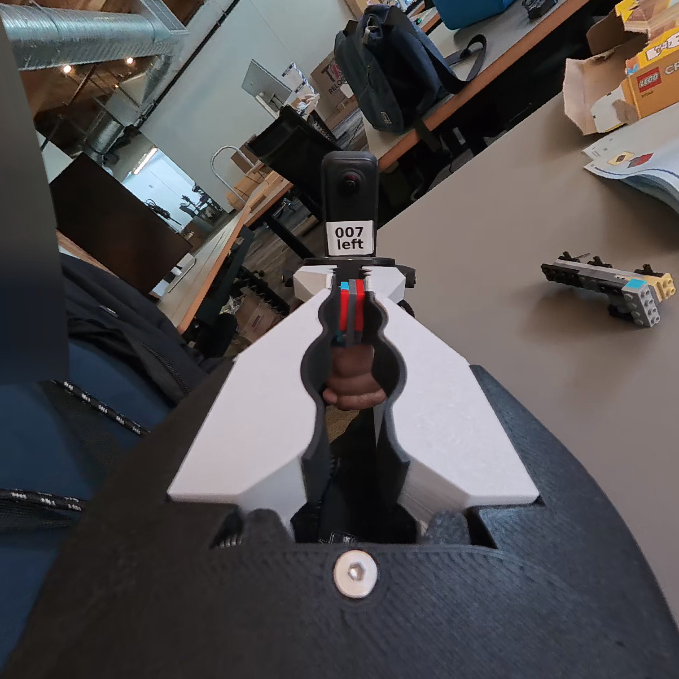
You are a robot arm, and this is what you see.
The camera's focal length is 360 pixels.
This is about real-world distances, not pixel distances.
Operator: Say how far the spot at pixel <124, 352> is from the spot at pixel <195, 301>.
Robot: 1255 millimeters
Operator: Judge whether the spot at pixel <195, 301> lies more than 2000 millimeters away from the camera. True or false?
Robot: false
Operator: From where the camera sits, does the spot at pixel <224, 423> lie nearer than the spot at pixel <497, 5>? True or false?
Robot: true
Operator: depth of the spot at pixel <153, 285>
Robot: 2173 millimeters
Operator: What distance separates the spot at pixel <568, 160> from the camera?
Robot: 360 millimeters
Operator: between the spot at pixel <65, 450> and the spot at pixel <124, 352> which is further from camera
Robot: the spot at pixel <124, 352>
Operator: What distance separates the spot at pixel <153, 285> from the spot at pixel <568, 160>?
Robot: 2250 millimeters
